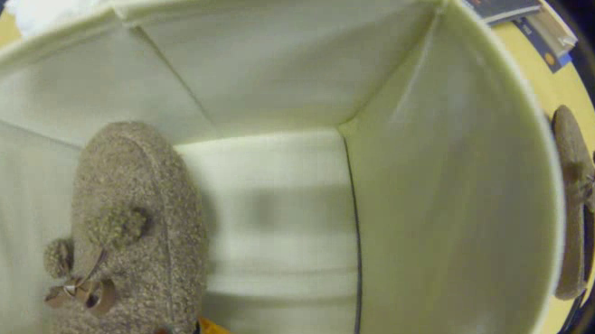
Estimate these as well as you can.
Looking through the camera, the spot at (395, 77) is about 13.0 cm away.
The range from the camera to the spot at (8, 40) is 24.0 cm.
Of the two, the spot at (72, 145) and the spot at (417, 105), the one nearest the camera is the spot at (417, 105).
Taking depth into account, the spot at (395, 77) and the spot at (72, 145) are 19.1 cm apart.
The spot at (379, 134) has a depth from the camera of 16.6 cm.
